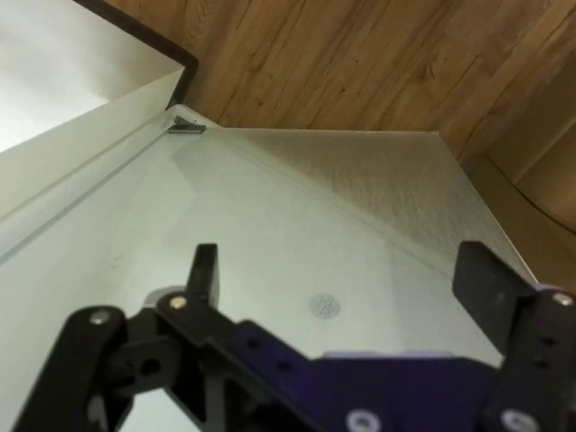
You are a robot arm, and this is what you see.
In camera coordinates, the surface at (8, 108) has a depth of 42.7 centimetres.
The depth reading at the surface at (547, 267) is 75.0 centimetres.
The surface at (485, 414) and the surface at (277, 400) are 3.5 centimetres apart.
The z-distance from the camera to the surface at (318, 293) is 51.0 centimetres.
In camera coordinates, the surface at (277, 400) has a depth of 7.8 centimetres.
